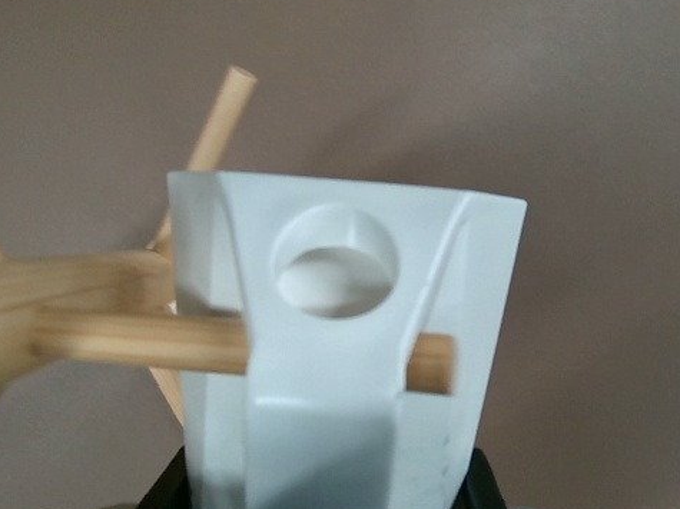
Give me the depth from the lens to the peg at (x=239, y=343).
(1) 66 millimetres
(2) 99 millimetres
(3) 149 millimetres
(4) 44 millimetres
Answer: 2
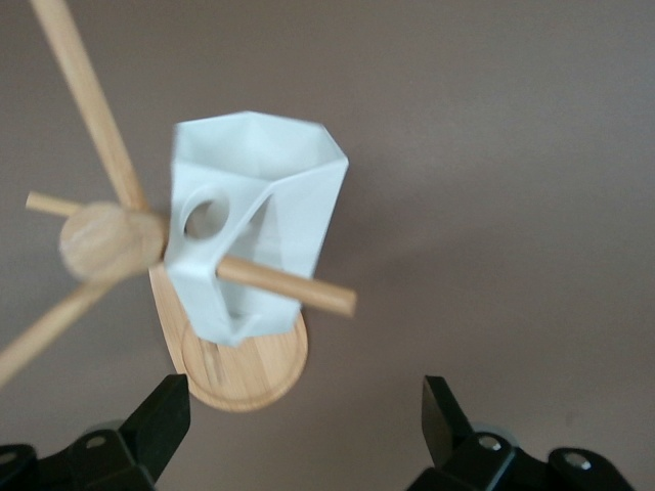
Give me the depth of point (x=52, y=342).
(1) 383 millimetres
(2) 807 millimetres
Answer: 1
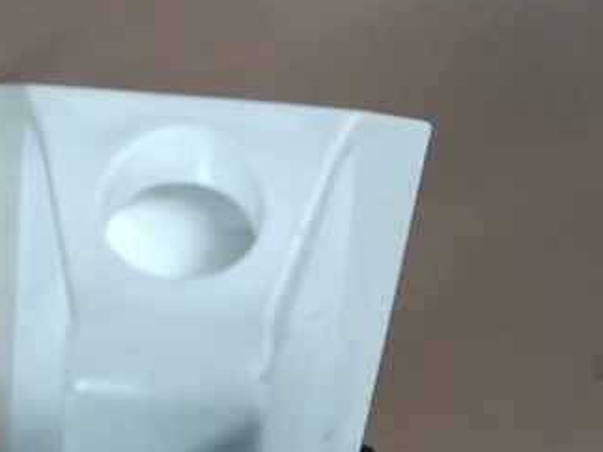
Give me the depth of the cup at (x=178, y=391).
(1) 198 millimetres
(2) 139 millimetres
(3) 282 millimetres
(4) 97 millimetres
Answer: 4
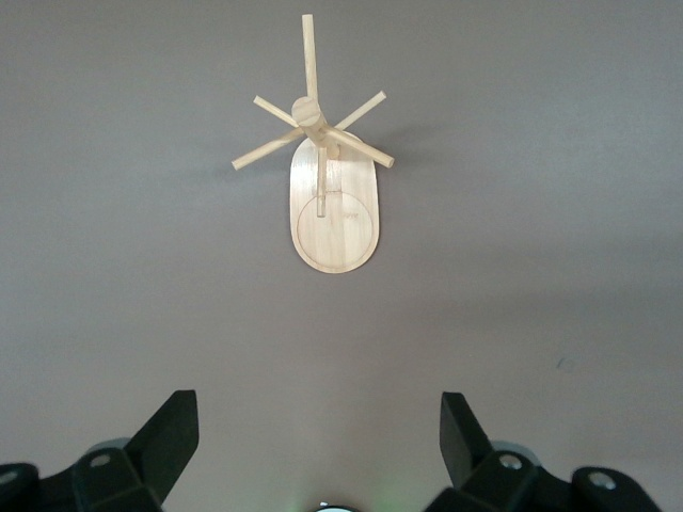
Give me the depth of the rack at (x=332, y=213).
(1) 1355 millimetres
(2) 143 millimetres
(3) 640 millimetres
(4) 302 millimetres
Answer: 3
